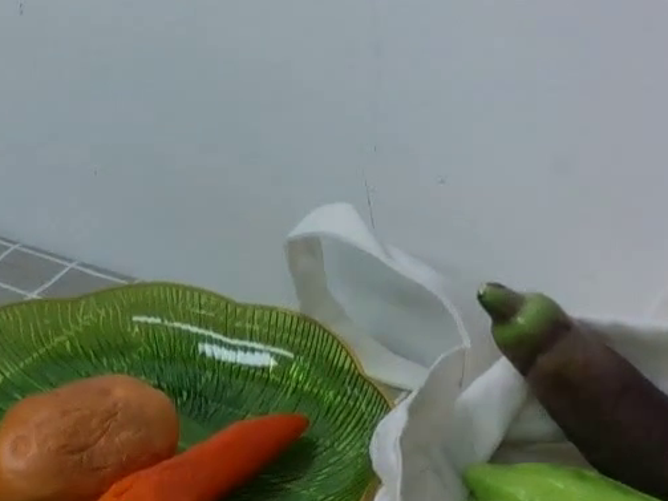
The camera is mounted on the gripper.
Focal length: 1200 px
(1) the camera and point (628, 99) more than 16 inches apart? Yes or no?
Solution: yes
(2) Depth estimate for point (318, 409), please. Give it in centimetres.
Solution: 57.0 centimetres
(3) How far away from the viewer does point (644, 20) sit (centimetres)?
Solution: 53.3 centimetres
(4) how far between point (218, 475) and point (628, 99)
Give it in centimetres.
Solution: 24.0 centimetres
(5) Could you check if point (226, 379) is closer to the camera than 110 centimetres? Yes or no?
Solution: yes
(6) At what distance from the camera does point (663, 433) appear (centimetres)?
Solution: 50.8 centimetres
